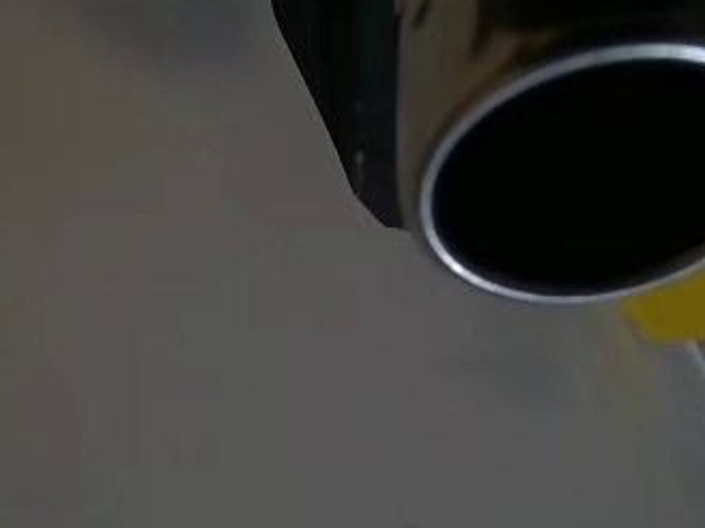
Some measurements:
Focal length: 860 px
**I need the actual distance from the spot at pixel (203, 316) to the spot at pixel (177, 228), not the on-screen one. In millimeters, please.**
Approx. 38 millimeters

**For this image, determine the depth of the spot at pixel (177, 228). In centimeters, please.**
Approx. 35.7 centimeters

